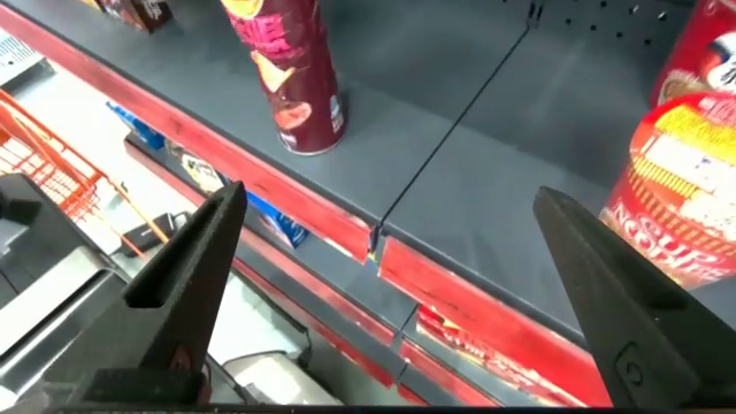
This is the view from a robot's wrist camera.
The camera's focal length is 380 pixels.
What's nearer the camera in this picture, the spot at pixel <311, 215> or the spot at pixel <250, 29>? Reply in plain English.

The spot at pixel <250, 29> is closest.

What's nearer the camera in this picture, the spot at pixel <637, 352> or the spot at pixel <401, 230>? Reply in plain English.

The spot at pixel <637, 352> is closest.

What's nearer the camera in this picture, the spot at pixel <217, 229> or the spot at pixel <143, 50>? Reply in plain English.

The spot at pixel <217, 229> is closest.

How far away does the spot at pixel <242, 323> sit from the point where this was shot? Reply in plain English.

Roughly 111.2 cm from the viewpoint.

